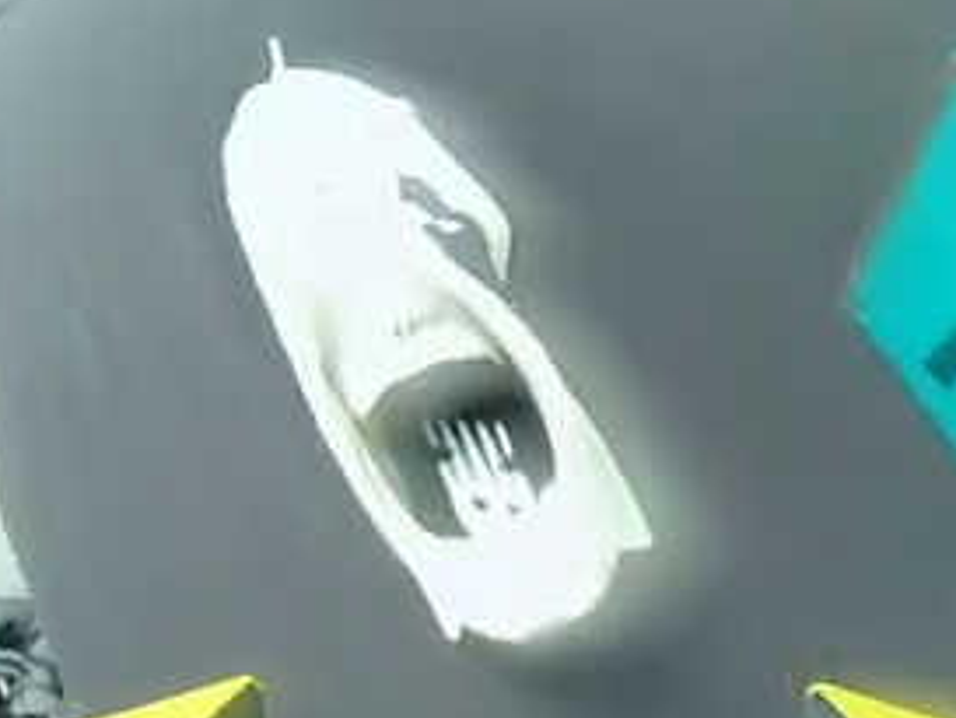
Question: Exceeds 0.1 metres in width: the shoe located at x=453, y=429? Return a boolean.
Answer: False

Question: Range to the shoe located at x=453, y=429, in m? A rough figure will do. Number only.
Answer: 0.28

